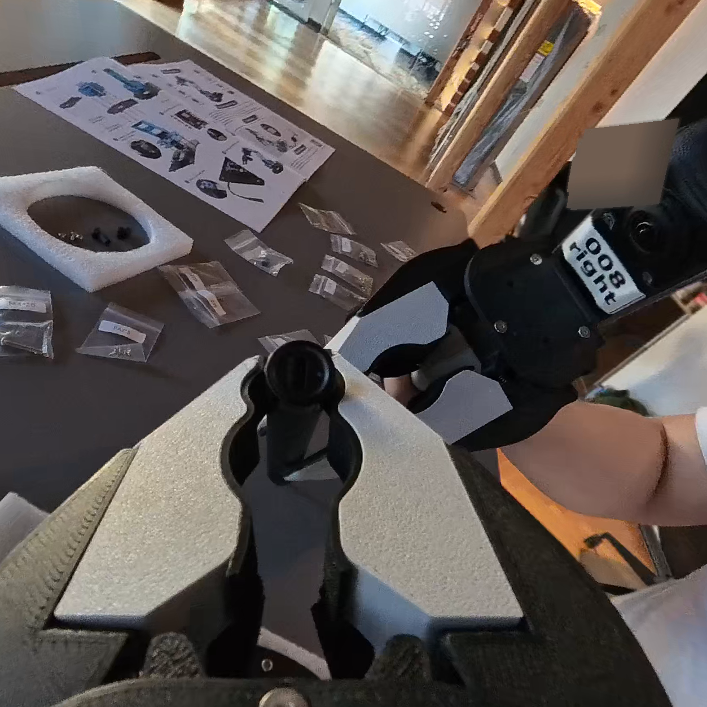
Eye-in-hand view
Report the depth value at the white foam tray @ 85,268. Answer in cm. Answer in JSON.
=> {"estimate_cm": 30.3}
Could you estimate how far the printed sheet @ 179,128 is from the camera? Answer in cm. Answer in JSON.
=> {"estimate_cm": 55.6}
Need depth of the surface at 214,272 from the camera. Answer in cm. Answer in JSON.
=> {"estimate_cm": 39.8}
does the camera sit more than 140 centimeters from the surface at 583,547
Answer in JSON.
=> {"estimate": true}
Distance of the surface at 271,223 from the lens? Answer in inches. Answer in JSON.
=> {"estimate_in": 20.6}
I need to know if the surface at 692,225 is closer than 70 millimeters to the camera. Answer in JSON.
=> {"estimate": false}
